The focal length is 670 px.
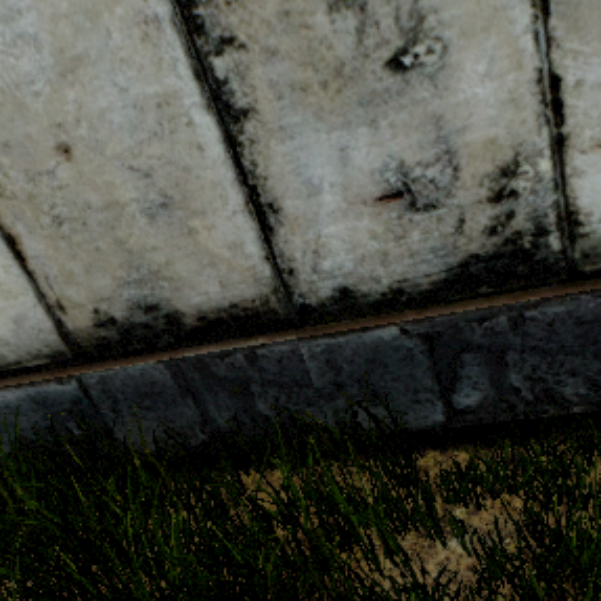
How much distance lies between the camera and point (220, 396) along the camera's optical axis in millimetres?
3434

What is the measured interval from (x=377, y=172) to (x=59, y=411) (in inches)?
88.1

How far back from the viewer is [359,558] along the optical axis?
2.92 meters

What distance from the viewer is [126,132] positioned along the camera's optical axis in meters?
2.84

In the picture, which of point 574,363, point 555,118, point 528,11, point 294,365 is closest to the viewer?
point 528,11

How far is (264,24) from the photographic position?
98.9 inches

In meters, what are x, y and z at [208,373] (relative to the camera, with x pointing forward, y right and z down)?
(3.37, -0.46, 0.38)

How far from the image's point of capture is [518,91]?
2.44 meters

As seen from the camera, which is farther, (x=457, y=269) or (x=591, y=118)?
(x=457, y=269)

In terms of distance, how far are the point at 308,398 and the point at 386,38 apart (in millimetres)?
1694

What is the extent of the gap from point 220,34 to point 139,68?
0.37 meters

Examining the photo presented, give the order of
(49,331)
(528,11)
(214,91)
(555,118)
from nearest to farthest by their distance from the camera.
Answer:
1. (528,11)
2. (555,118)
3. (214,91)
4. (49,331)

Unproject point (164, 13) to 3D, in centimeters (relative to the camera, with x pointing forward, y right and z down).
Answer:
(257, -50, -105)

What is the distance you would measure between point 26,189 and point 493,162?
6.65 feet

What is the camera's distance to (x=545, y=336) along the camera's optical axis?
113 inches

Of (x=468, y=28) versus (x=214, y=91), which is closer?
(x=468, y=28)

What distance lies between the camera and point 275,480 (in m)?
3.56

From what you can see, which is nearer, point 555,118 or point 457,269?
point 555,118

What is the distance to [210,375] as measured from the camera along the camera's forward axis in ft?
11.1

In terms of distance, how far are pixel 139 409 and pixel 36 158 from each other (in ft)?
4.51

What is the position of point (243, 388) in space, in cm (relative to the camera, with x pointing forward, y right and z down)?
(337, -28, 45)

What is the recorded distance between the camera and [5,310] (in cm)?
348

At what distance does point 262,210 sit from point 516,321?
1.19 m
